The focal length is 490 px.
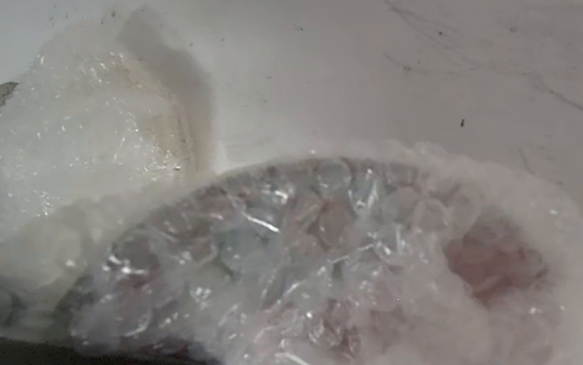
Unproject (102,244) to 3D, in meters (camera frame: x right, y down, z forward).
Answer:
(-0.046, 0.015, 0.130)

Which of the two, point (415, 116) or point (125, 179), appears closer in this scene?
point (415, 116)

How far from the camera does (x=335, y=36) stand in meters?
0.271

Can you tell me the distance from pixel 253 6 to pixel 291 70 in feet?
0.162

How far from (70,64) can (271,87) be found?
14.0 centimetres

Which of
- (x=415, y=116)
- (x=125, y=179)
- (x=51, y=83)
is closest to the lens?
(x=415, y=116)

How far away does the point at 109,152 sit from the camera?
12.13 inches

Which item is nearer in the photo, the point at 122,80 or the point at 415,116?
the point at 415,116

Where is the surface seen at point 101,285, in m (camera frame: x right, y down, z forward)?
(-0.046, 0.025, 0.128)

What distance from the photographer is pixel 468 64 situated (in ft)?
0.737

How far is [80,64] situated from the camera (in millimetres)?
349

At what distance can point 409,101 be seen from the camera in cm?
24.0

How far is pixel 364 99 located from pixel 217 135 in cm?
10.1

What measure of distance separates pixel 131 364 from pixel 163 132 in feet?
0.639

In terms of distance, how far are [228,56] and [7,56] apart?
26.3 centimetres

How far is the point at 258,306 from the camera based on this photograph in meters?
0.135

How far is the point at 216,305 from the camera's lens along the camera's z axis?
0.445 feet

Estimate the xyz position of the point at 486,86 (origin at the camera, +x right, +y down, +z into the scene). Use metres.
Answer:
(0.090, -0.040, 0.218)

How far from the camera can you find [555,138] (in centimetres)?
19.7

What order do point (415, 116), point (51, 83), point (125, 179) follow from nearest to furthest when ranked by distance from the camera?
point (415, 116), point (125, 179), point (51, 83)

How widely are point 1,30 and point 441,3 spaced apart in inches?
16.17

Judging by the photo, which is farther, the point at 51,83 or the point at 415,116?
the point at 51,83

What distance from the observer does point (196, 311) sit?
0.135 meters
